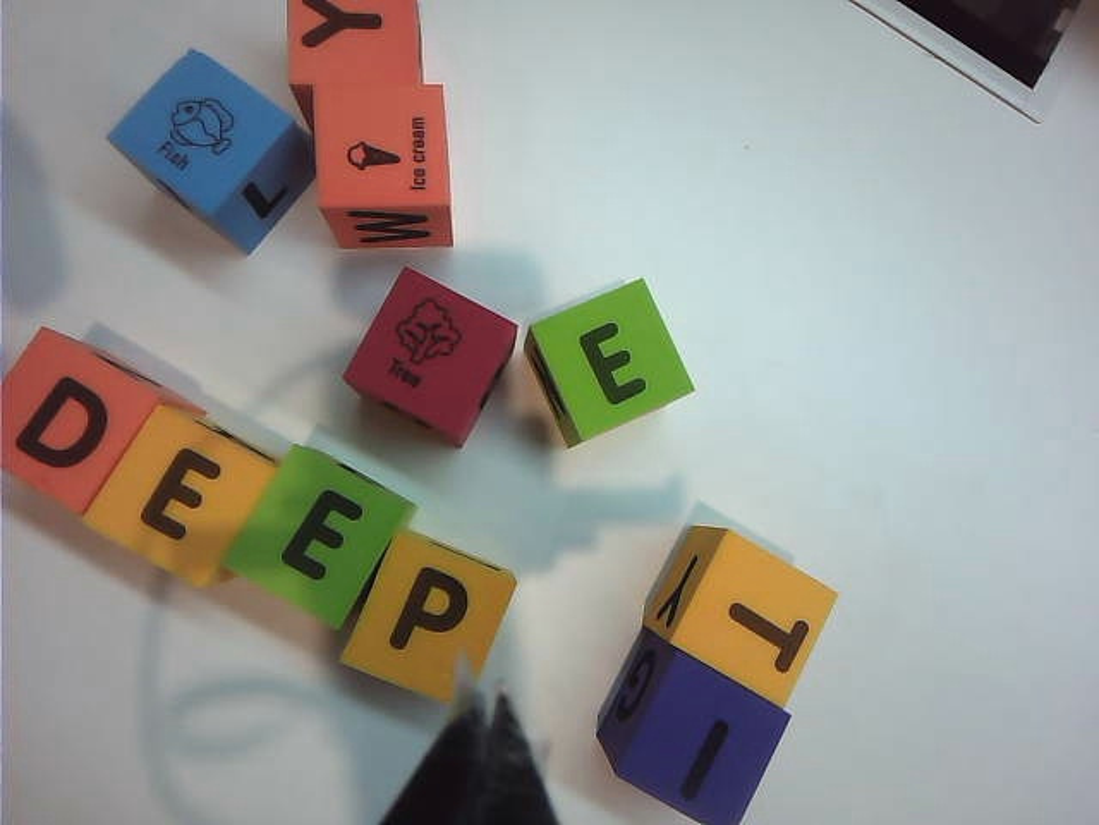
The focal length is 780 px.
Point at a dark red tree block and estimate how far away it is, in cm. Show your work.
Pixel: (431, 353)
Opposite edges: (371, 324), (491, 388)
Size in the image = √((491 − 371)² + (388 − 324)²) = 136 px
Physical size ≈ 5.2 cm
Depth = focal length × physical size / size in the image = 780 × 5.2 / 136 = 29.8 cm
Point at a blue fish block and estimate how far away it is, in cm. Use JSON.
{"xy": [212, 141], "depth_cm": 30.1}
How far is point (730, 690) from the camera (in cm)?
29.9
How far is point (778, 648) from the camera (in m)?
0.303
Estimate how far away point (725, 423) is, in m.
0.364
